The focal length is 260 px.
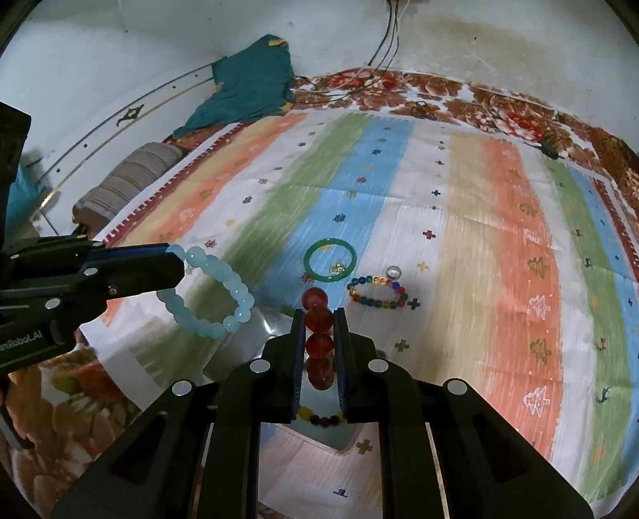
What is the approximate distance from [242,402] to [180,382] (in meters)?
0.02

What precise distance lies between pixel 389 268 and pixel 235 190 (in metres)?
0.35

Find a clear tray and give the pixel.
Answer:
[241, 351]

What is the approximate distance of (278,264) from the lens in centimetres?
35.9

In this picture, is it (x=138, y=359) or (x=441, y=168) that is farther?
(x=441, y=168)

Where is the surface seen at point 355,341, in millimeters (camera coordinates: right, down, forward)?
(14, 33, 98)

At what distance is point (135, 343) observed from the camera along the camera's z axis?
28.9 centimetres

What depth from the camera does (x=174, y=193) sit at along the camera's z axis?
0.55m

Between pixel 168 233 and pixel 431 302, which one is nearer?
pixel 431 302

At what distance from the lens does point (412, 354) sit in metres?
0.25

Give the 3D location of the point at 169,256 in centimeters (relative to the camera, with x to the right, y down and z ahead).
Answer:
(-7.2, -0.1, 10.8)

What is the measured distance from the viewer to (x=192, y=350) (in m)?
0.28

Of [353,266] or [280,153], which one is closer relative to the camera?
[353,266]

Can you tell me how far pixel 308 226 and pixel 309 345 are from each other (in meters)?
0.30

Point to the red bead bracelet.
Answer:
[319,343]

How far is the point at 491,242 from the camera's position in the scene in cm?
32.2

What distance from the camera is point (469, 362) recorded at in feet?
0.75

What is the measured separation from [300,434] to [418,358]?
145mm

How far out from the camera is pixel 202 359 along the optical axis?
26.9cm
